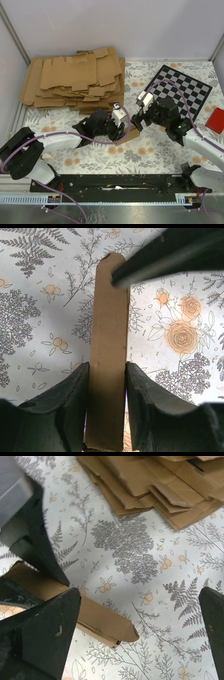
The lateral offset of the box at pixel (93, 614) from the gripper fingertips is 0.044 m to the left.
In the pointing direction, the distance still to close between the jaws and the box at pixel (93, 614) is 0.010 m.
